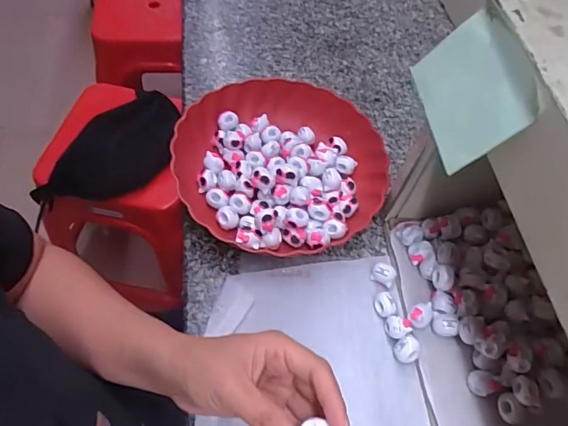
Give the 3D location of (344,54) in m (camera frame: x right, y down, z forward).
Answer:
(0.096, -0.252, 0.711)

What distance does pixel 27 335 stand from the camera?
0.921 feet

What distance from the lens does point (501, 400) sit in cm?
40.3

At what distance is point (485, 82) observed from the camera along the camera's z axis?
29.7 cm

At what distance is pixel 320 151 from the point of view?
0.528 meters

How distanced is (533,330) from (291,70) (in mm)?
465

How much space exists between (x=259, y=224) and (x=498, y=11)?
282 mm

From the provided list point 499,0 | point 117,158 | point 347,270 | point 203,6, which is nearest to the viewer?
point 499,0

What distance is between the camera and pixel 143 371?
1.016 ft

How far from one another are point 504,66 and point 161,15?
1.128 meters

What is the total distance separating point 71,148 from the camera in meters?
0.852

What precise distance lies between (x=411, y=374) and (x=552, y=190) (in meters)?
0.257

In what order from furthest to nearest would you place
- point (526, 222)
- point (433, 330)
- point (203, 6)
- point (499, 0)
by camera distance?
point (203, 6) > point (433, 330) > point (499, 0) > point (526, 222)

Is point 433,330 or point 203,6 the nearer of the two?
point 433,330

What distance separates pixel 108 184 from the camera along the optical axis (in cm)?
81.5

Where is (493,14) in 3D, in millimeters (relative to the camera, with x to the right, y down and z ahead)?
(143, -136, 303)

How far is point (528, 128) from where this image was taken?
0.262 m

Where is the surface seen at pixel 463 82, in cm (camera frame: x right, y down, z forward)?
(12.6, -9.1, 31.2)

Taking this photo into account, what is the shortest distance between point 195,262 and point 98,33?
1.026 meters

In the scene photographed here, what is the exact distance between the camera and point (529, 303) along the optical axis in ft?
1.380

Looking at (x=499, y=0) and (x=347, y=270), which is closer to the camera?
(x=499, y=0)

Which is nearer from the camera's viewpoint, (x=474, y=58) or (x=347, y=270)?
(x=474, y=58)
